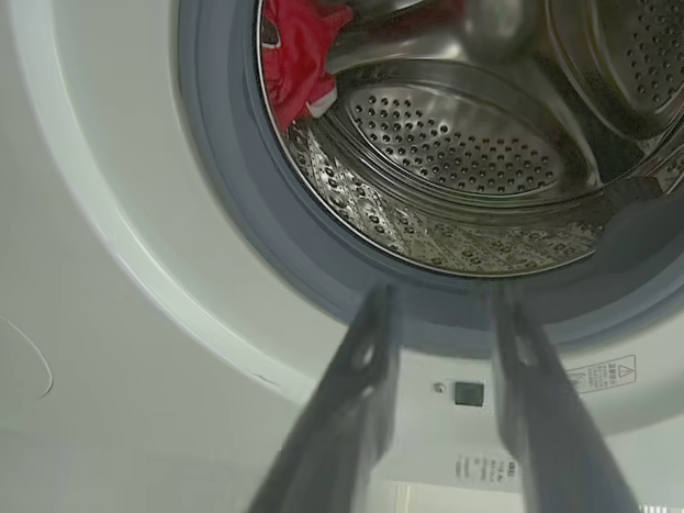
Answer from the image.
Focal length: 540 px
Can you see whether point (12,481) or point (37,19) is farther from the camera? Point (12,481).
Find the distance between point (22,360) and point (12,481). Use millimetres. Roughly 234mm.
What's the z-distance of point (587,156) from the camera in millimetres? Roughly 686mm.
